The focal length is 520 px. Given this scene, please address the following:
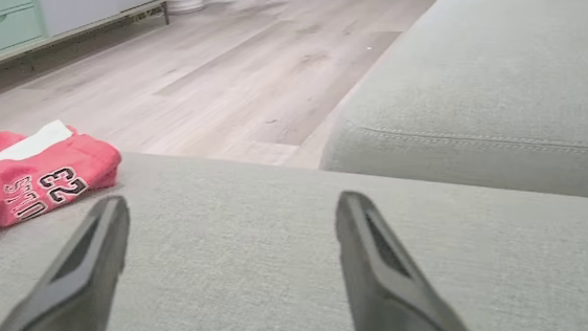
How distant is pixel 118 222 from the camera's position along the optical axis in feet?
0.326

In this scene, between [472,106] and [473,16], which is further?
[473,16]

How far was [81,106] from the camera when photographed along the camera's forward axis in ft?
6.174

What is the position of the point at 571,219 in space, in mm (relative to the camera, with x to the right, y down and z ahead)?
(176, 34, 352)

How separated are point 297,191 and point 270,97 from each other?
1.378 metres

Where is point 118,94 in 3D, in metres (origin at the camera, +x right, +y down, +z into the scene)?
(-0.690, -0.280, 1.960)

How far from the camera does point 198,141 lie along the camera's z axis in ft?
4.833

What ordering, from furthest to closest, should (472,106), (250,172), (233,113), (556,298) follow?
1. (233,113)
2. (472,106)
3. (250,172)
4. (556,298)

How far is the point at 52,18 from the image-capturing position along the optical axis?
234.3 centimetres

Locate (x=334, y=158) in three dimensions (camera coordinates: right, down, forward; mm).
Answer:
(48, -9, 653)

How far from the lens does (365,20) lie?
2.687 m

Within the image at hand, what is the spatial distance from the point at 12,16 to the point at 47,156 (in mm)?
2082

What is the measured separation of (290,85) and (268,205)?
1.513 m

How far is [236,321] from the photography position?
271mm

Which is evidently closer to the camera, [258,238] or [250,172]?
[258,238]

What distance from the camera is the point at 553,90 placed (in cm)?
60.9

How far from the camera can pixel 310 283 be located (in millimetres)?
295

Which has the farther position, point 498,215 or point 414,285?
point 498,215

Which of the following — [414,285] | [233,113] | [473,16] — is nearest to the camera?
[414,285]

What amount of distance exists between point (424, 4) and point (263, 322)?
2921 millimetres

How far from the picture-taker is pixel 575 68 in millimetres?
642

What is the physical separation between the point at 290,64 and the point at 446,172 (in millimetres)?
1577

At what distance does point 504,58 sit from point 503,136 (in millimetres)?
169
